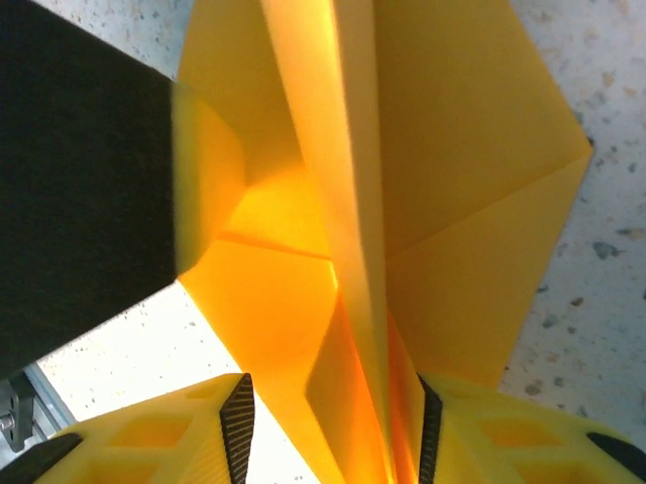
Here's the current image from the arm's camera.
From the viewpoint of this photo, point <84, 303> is 2.5 in away.
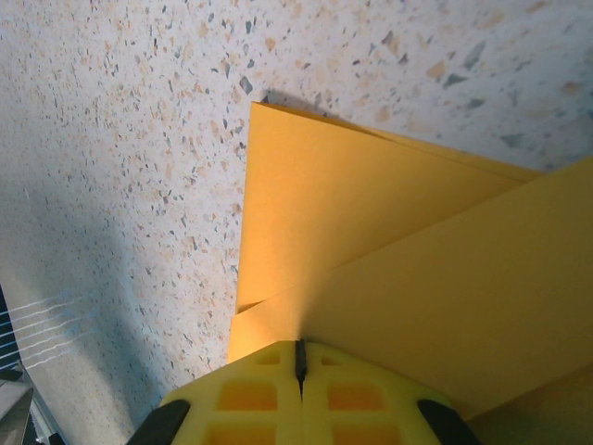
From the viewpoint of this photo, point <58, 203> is 8.9 in away.
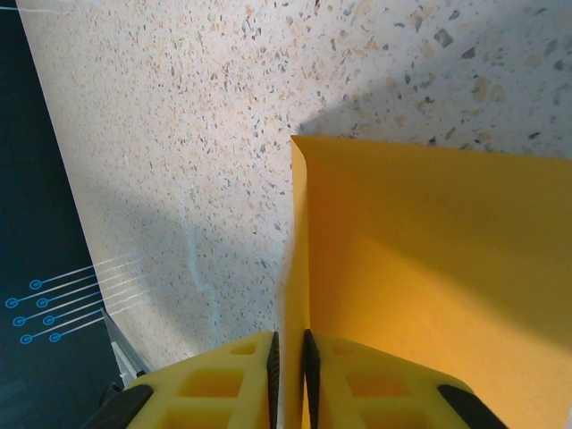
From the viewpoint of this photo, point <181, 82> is 7.5 in away.
